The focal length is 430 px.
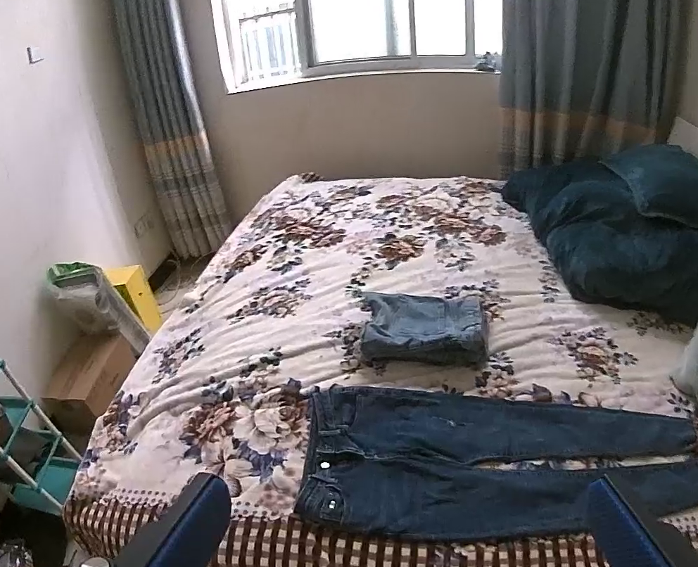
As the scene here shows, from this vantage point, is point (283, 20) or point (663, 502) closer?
point (663, 502)

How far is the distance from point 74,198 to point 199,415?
148.6cm

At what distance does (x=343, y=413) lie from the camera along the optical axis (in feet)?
3.002

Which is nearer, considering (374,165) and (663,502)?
(663,502)

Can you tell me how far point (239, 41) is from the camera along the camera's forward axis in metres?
2.108

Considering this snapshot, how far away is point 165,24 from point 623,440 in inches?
99.20

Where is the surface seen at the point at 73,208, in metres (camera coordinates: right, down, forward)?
(-1.359, -0.413, 1.789)

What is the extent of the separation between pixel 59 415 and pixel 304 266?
132.1 cm

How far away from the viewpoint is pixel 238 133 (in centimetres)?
224.9

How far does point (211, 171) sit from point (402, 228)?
1.298m

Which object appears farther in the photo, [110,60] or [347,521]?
[110,60]

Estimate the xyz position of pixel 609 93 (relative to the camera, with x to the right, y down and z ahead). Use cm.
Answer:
(117.9, -96.0, 163.7)

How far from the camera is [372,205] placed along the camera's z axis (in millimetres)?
1764

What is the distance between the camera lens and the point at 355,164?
7.284 feet

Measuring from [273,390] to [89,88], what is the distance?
1900 mm

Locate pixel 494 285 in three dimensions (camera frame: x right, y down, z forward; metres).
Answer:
(0.435, 0.001, 1.247)

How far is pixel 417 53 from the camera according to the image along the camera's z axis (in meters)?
1.938

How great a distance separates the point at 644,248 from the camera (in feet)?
3.343

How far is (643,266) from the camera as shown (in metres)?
1.002

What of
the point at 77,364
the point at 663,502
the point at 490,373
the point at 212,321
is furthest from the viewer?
the point at 77,364

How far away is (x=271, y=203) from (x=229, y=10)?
119.8cm

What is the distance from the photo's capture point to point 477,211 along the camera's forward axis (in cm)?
162.0

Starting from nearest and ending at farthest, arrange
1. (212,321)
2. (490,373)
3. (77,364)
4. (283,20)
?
(490,373)
(212,321)
(77,364)
(283,20)
